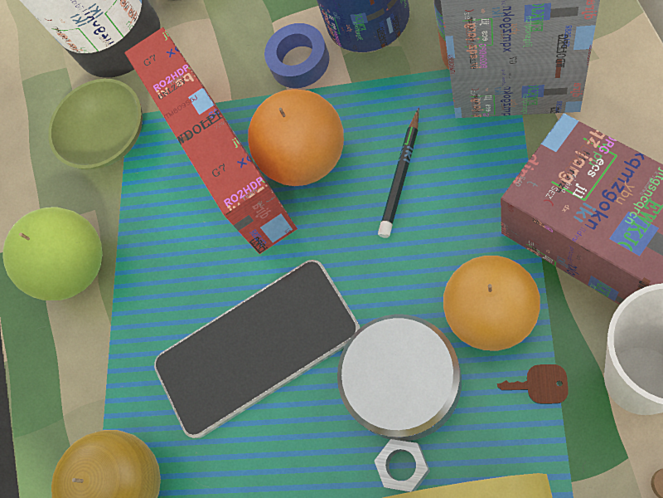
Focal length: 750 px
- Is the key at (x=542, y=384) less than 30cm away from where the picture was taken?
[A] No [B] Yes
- A
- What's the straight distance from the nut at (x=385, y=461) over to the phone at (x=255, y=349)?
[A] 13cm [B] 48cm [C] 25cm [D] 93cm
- A
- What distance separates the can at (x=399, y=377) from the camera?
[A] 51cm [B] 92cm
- A
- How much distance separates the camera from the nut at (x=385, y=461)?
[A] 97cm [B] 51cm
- B
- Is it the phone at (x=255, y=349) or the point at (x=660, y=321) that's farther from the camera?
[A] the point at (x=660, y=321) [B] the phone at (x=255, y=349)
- B
